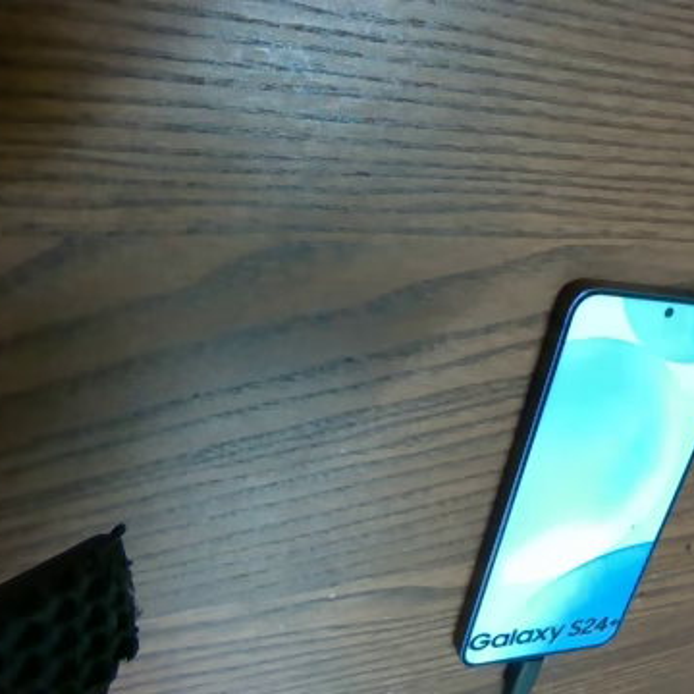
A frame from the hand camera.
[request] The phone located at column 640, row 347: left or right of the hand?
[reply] Right.
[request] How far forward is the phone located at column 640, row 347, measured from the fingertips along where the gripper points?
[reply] 11.2 centimetres.
